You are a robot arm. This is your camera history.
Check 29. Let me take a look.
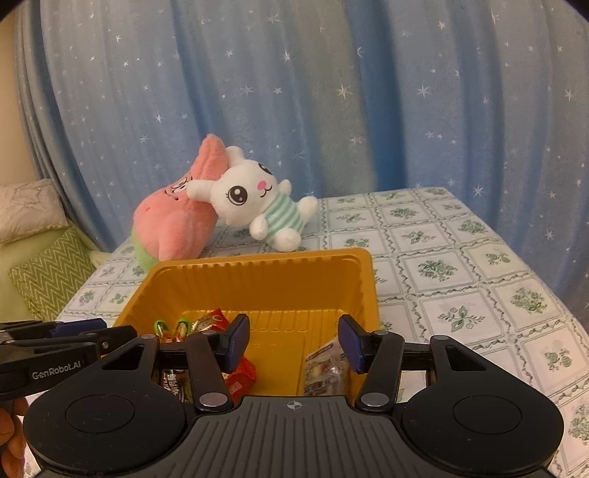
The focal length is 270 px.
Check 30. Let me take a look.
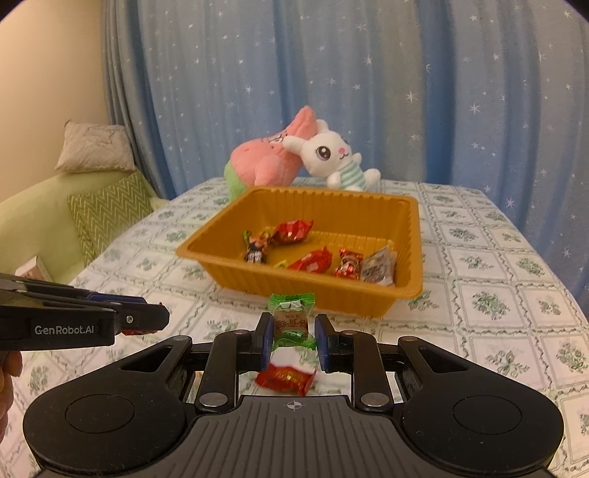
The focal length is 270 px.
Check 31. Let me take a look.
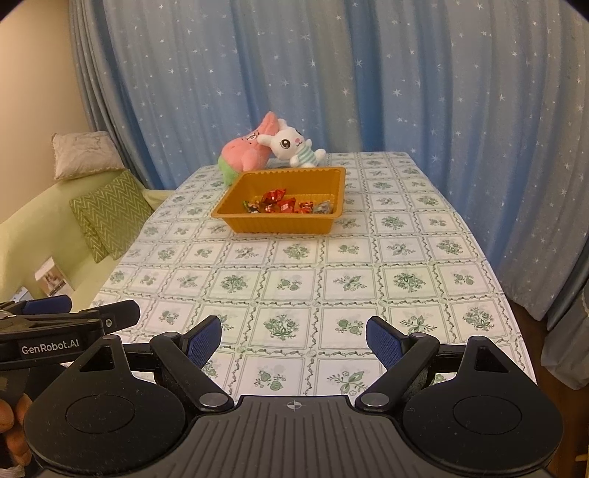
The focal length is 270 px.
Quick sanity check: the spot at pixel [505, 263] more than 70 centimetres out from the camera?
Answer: yes
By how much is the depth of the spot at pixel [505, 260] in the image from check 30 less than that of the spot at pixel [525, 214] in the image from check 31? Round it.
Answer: 54 centimetres
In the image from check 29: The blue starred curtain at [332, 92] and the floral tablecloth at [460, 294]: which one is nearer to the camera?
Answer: the floral tablecloth
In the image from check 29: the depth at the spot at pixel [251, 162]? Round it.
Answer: ~41 centimetres
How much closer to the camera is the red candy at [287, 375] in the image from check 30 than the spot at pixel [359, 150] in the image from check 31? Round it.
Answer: 70 centimetres
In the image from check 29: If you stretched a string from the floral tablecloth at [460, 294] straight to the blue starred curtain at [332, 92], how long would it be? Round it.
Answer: ~43 centimetres
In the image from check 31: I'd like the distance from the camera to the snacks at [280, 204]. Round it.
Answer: ~62 centimetres
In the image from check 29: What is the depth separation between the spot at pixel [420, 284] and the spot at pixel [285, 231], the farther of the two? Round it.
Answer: ~9 centimetres
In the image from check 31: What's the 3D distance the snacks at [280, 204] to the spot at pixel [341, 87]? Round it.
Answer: ~50 centimetres
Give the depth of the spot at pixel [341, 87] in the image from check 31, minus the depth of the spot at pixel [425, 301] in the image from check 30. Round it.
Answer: 49 centimetres
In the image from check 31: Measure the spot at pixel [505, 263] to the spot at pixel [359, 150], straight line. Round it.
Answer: ~91 centimetres
